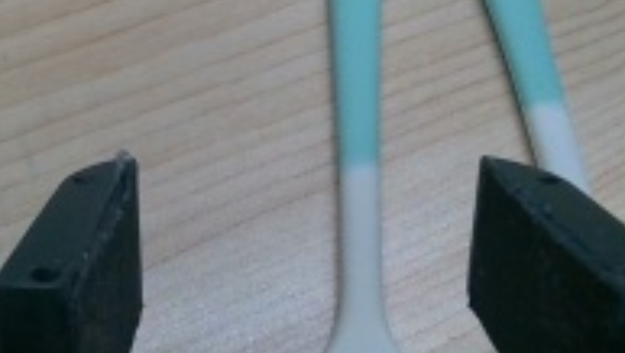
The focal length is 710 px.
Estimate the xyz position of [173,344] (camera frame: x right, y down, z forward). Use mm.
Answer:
(-30, 36, 147)

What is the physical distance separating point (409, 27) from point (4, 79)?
4.27 inches

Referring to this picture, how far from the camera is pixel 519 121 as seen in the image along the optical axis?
0.612ft

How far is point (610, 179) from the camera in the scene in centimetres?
18.2

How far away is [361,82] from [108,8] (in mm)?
71

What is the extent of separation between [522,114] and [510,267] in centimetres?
10.0

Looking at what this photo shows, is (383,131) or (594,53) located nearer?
(383,131)

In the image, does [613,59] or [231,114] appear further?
[613,59]

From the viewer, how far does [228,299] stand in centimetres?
15.3

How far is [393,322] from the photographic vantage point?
156mm

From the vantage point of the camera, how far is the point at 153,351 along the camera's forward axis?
0.478ft

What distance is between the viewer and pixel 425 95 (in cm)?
18.6

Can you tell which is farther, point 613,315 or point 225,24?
point 225,24

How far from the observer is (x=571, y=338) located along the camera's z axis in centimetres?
8.0

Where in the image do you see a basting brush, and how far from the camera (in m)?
(351, 27), 0.185 m

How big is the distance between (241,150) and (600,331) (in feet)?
0.36

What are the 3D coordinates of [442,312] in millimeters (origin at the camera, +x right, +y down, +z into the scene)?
(28, 30, 159)

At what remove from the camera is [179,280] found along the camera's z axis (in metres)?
0.15
